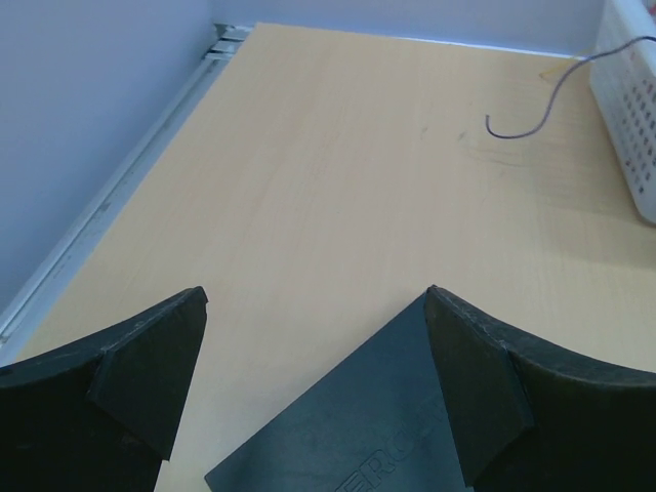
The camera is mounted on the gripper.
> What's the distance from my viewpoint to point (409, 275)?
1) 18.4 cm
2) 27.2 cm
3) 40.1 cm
2)
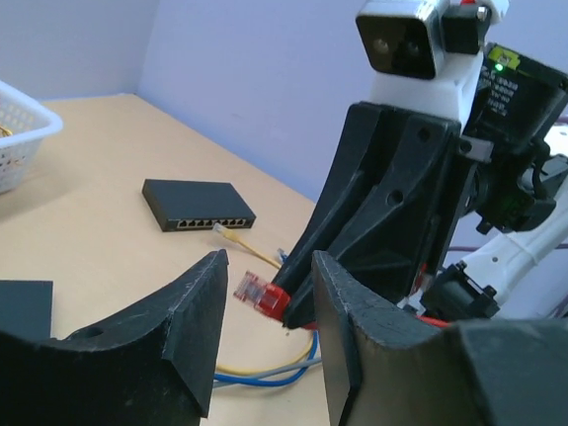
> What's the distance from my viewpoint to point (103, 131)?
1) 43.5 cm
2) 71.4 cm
2)
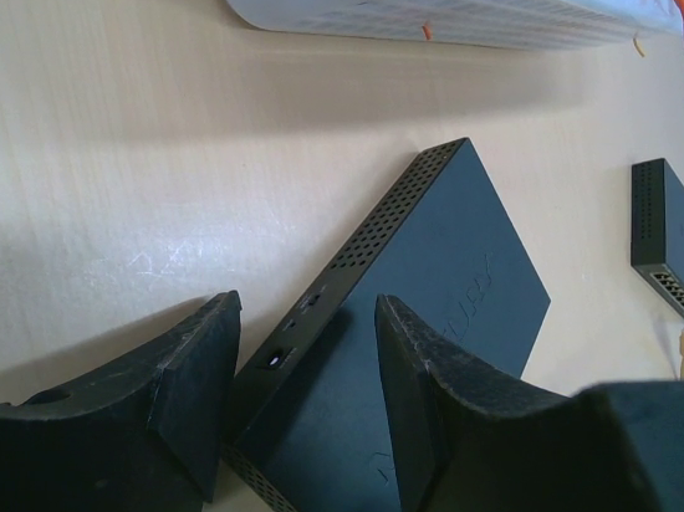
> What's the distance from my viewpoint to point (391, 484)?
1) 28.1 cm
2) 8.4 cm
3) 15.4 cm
3)
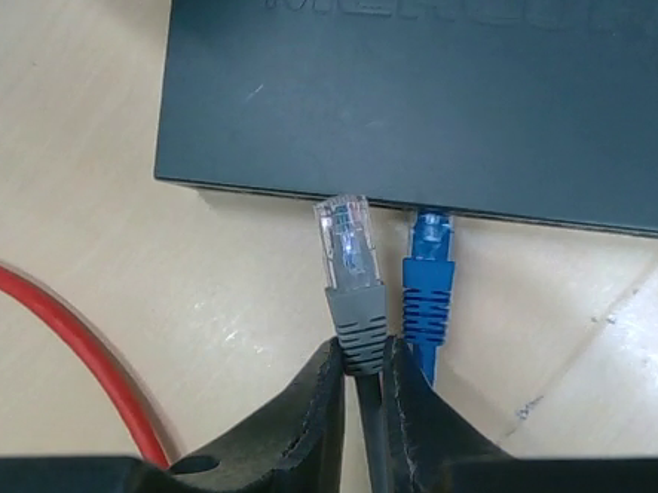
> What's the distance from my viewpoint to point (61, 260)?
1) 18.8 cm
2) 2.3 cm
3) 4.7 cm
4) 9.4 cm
1)
